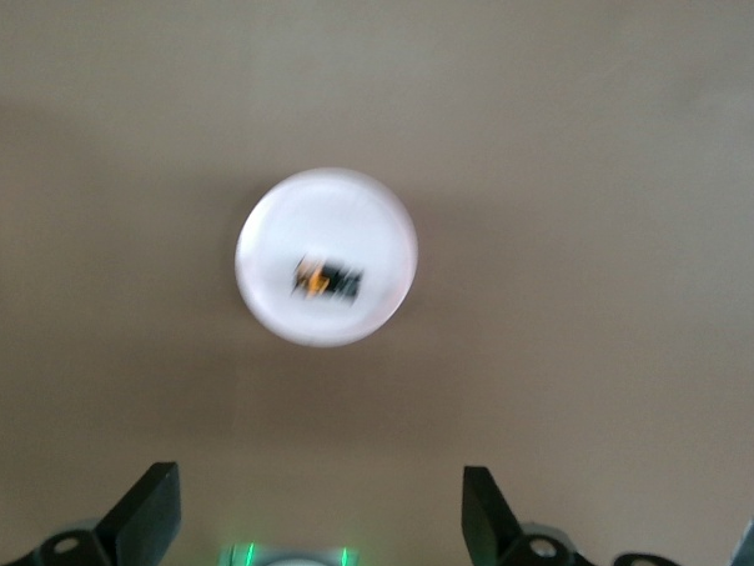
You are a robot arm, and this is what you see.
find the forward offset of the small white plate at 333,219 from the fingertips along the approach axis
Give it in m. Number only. 0.36
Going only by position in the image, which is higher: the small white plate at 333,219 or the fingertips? The small white plate at 333,219.
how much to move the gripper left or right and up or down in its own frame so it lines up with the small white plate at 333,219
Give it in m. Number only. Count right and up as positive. -0.01, 0.11
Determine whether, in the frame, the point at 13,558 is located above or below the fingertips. Below.
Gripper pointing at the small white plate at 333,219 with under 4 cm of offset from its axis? No.
